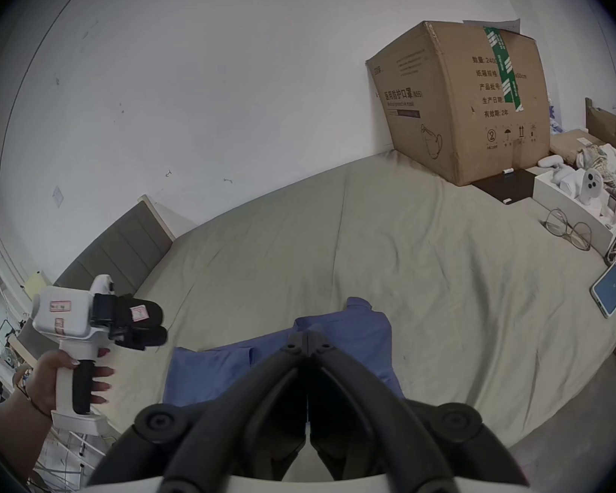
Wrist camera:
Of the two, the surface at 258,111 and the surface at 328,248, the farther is the surface at 258,111.
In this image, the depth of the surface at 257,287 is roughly 51.9 cm.
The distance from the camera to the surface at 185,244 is 106.9 cm.
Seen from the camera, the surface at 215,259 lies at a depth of 74.9 cm.
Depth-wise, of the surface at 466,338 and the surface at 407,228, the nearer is the surface at 466,338.
